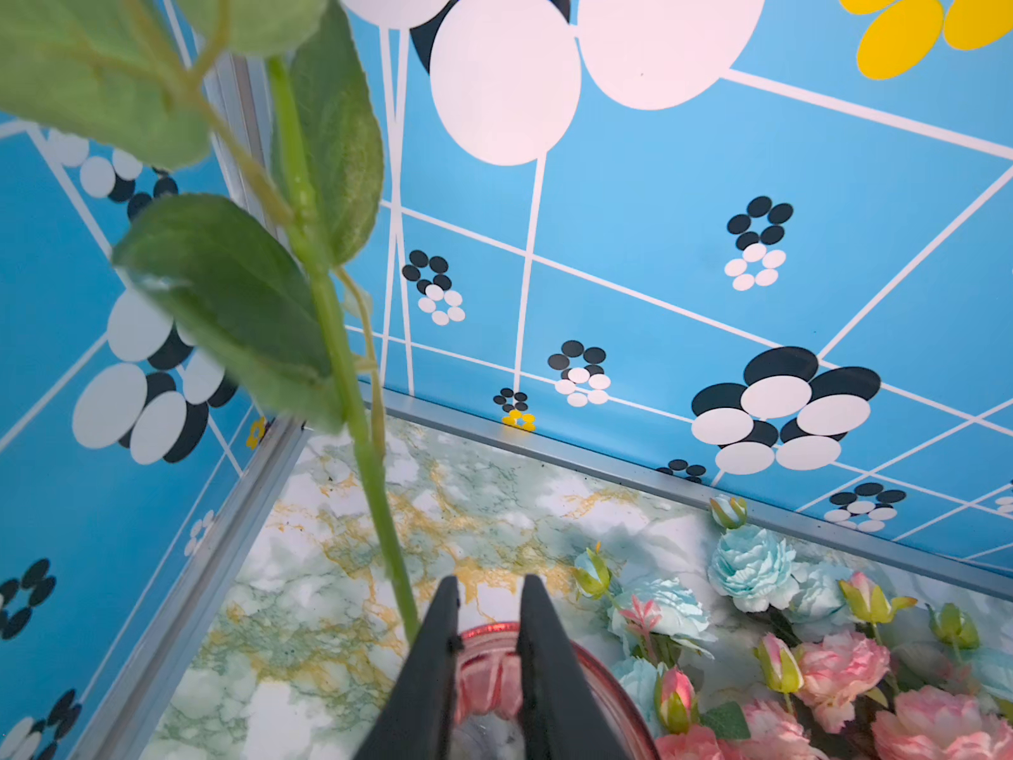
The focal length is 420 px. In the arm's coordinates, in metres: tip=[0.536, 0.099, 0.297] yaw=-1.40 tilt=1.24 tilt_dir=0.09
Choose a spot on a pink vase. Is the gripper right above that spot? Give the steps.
Pink vase: at (497, 669)
Where the gripper would land: (397, 730)
Error right in the picture: about 0.022 m
Error up in the picture: about 0.000 m
Picture right, in the arm's axes = (cos(yaw), sin(yaw)) = (cos(-1.40), sin(-1.40)) = (0.170, -0.985)
Picture up, in the arm's axes = (-sin(yaw), cos(yaw)) = (0.985, 0.170)
Move = error right * picture right + error up * picture up = 0.022 * (0.170, -0.985) + 0.000 * (0.985, 0.170) = (0.004, -0.022) m
Target = tip + move = (0.536, 0.099) + (0.004, -0.022) = (0.540, 0.077) m
Length of the move = sqrt(0.004^2 + (-0.022)^2) = 0.022 m
Lined up (within 0.02 m)? 0.022 >= 0.02, so no
